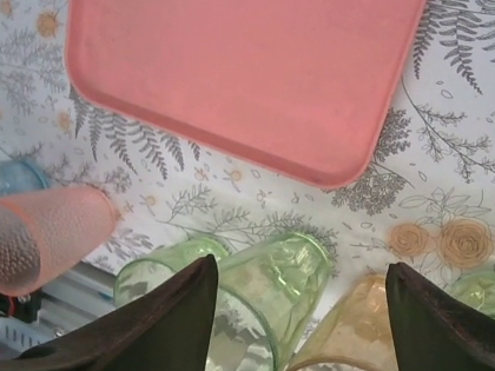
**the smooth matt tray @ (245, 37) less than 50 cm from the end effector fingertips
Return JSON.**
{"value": true}

